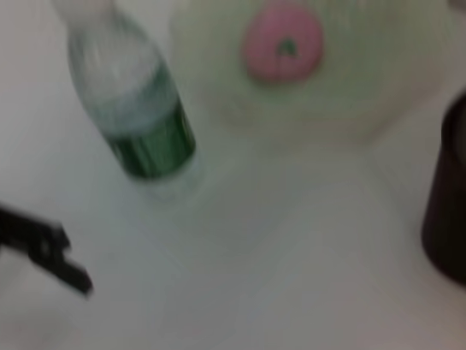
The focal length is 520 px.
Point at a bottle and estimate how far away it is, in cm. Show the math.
Position in the image: (125, 86)
Edge pixels: (82, 104), (164, 63)
Span in the image = sqrt((164 - 82)^2 + (104 - 63)^2) = 92 px
True span: about 5.7 cm
Depth = focal length * true span / span in the image = 520 * 5.7 / 92 = 32.2 cm
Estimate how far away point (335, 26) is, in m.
0.441
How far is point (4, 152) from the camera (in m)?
0.457
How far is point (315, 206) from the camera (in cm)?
35.3
